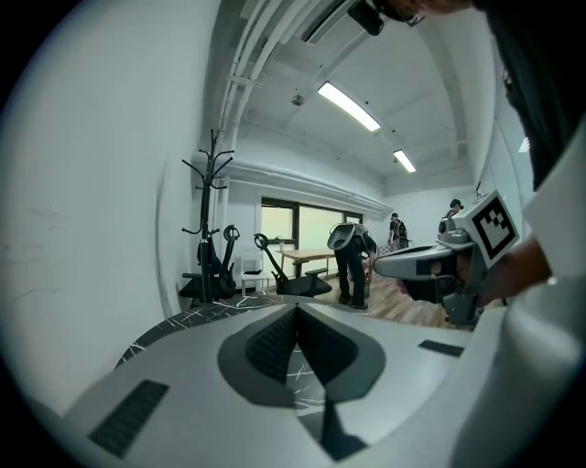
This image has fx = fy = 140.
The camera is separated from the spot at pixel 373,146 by 2.81 meters.
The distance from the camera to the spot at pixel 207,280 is 0.81 meters.
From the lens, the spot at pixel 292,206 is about 3.04 meters away.
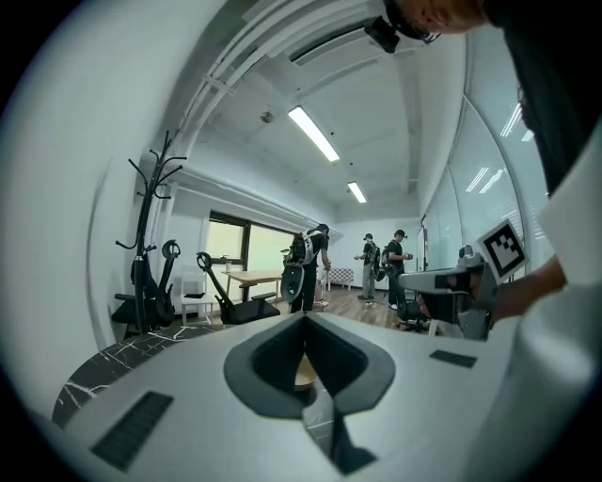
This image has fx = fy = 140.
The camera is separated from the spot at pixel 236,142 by 2.24 meters.
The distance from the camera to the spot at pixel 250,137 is 2.37 meters.
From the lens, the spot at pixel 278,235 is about 3.73 meters away.
